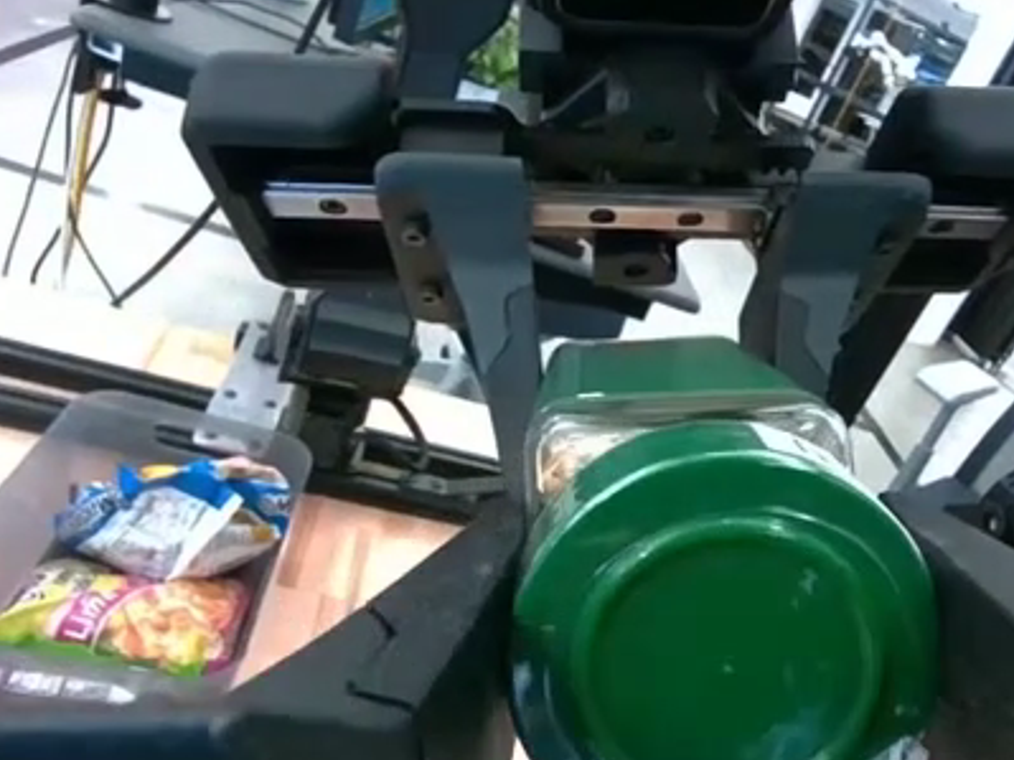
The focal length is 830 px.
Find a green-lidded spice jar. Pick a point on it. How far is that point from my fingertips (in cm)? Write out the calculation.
Where the fingertips would meet: at (698, 533), depth ≈ 11.0 cm
Green-lidded spice jar: at (725, 626), depth ≈ 8.5 cm
Ahead = object depth − fingertip depth = 8.5 − 11.0 = -2.5 cm
Right of the fingertips ≈ 0.1 cm
Down from the fingertips ≈ 0.5 cm
Total distance = √(ahead² + right² + down²) = √((-2.5)² + 0.1² + 0.5²) = 2.6 cm
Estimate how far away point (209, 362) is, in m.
0.686
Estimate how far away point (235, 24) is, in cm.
104.7
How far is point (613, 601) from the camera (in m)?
0.083
